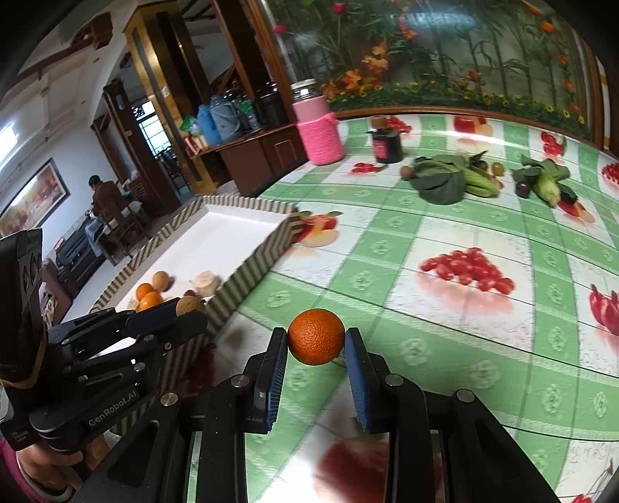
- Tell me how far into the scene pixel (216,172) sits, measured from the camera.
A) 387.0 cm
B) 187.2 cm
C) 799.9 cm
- B
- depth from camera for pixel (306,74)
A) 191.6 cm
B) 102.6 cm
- B
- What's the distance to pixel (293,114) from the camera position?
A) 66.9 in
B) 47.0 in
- B
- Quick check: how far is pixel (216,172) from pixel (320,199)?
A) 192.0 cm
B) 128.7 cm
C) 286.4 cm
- A
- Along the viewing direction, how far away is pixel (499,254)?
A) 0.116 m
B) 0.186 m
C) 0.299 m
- B
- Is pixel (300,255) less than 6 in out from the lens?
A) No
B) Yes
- A
